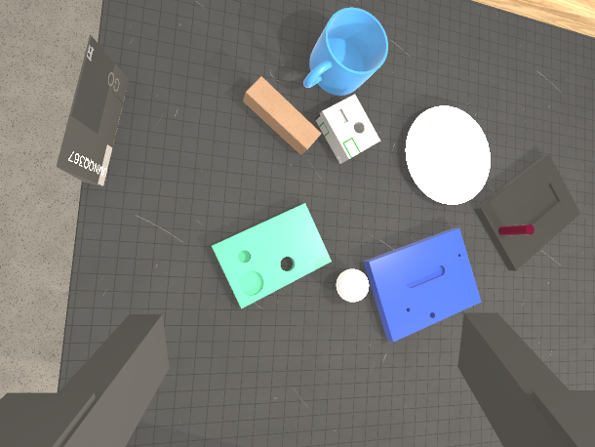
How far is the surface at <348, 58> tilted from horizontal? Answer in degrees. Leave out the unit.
0
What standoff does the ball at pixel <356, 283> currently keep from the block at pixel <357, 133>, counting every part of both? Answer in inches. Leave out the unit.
5.6
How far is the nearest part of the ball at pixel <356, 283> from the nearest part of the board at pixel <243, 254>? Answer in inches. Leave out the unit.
0.8
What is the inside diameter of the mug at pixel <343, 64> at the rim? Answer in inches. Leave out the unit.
3.1
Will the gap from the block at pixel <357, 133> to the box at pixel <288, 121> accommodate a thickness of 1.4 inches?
No.
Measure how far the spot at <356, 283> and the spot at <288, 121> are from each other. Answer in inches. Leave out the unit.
8.7
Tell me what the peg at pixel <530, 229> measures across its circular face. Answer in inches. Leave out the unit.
0.6
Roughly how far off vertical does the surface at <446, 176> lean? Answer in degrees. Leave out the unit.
90
